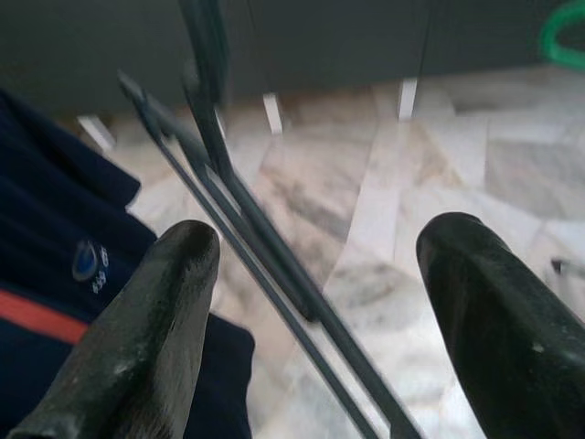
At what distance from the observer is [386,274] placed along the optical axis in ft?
2.836

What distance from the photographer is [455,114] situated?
1.096m

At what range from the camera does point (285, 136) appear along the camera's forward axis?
114.9 cm

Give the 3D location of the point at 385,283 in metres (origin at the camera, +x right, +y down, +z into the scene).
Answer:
(0.209, 0.142, 0.854)

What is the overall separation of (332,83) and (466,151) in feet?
1.403

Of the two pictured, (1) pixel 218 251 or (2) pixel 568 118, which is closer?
(1) pixel 218 251

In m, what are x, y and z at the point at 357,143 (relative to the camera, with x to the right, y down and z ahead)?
(0.187, -0.237, 1.092)

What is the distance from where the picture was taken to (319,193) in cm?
101.5

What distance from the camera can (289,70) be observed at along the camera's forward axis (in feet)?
2.869

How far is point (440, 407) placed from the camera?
2.305 ft

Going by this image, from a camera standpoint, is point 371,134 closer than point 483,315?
No

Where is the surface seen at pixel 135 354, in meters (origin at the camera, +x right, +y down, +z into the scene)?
(-0.025, 0.021, 0.057)

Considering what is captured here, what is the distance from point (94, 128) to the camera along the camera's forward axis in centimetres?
118.1

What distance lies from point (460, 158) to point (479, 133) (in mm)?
112

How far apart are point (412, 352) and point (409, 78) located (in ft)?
2.077

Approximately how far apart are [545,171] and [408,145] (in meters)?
0.353

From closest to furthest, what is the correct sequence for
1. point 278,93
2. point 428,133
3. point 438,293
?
point 438,293
point 278,93
point 428,133

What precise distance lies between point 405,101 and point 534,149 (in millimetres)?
369

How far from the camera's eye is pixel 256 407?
0.757 m

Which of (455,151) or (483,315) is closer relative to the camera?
(483,315)

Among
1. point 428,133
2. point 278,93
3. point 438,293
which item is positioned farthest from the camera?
point 428,133

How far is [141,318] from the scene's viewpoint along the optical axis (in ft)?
0.202

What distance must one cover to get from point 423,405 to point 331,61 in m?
0.763
